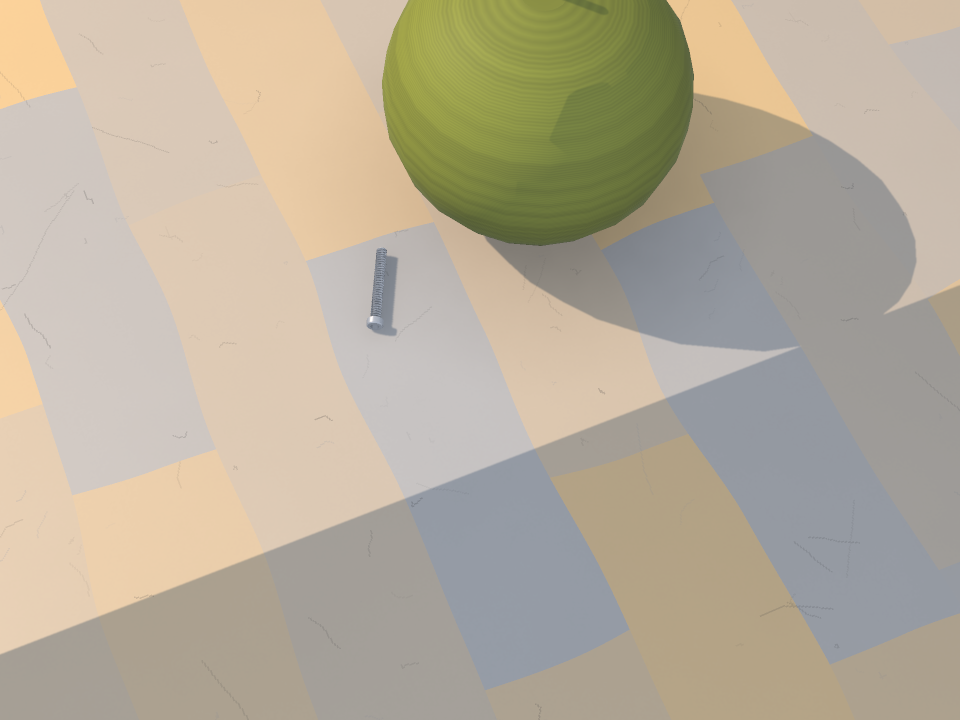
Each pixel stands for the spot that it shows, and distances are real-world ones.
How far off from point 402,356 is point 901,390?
13.4 cm

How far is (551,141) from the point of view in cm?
35.9

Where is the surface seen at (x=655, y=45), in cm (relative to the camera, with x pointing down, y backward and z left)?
(-7.8, -36.7, -4.4)

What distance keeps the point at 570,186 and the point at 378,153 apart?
0.085m

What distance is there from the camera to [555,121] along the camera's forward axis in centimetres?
35.8

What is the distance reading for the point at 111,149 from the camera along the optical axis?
432mm

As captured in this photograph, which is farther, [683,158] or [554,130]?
[683,158]

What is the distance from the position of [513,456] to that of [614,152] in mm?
83

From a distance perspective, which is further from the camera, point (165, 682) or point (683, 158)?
point (683, 158)

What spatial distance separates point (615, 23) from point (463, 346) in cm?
9.6

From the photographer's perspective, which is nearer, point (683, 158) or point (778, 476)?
point (778, 476)

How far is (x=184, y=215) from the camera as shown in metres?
0.422

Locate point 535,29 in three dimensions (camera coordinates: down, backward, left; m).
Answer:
(-0.080, -0.358, -0.013)

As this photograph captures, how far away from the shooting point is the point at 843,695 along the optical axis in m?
0.357

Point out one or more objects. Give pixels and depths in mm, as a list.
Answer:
- bolt [377, 291]: 406 mm

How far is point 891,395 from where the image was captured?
396mm

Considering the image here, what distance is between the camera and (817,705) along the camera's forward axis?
1.169 feet

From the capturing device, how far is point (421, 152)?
37.6 cm
